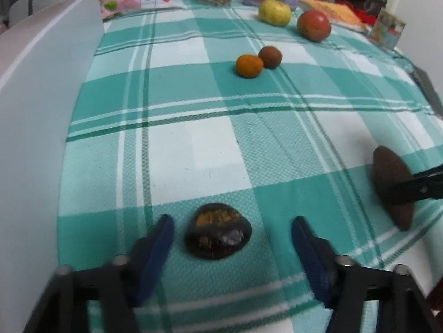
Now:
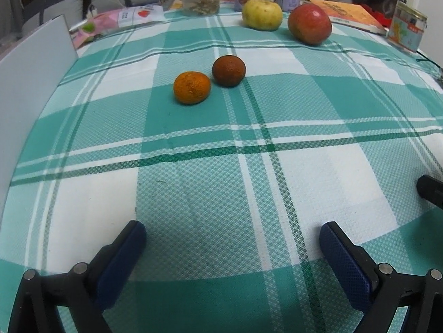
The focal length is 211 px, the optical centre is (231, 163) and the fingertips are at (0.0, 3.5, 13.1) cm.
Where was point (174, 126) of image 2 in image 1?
[244, 91]
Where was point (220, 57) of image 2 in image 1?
[264, 47]
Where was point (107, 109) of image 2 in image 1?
[173, 75]
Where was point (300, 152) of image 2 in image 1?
[326, 113]
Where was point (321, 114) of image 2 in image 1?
[332, 92]
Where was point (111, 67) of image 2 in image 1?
[154, 42]
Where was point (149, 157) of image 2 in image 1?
[235, 109]
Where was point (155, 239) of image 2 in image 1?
[259, 157]
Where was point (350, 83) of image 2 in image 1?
[345, 73]
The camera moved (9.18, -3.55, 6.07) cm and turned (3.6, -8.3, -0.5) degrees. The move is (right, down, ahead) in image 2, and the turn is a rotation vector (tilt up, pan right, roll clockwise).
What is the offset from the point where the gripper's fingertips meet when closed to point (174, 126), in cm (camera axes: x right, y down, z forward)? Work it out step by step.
Match in image 1: (244, 91)
Lens distortion: small
Without the rotation = (244, 91) rotated by (-3.6, 8.3, 0.5) degrees = (275, 105)
Parallax in x = 275 - 174 = 101 px
Pixels from centre = 275 - 231 = 44 px
Depth = (focal length * move right - pixels from centre * move ahead) / parallax = (211 * 9.18 - 44 * 6.07) / 101 = (1936.98 - 267.08) / 101 = 1669.9 / 101 = 16.5 cm
Right of the camera ≈ -4.6 cm
Down from the camera ≈ -3.0 cm
Offset = (right, down, depth) - fingertips = (-4.6, -3.0, 16.5) - (0.0, 3.5, 13.1) = (-4.6, -6.5, 3.4) cm
If I closed now, would that point be between the fingertips? no
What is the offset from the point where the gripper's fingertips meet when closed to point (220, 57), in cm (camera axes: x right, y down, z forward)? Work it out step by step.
Match in image 1: (264, 47)
Lens distortion: too large to triangulate
Depth ≈ 18.2 cm
Right of the camera ≈ -1.1 cm
Down from the camera ≈ -10.0 cm
Offset = (right, down, depth) - fingertips = (-1.1, -10.0, 18.2) - (0.0, 3.5, 13.1) = (-1.1, -13.5, 5.1) cm
If I closed now, would that point be between the fingertips? no
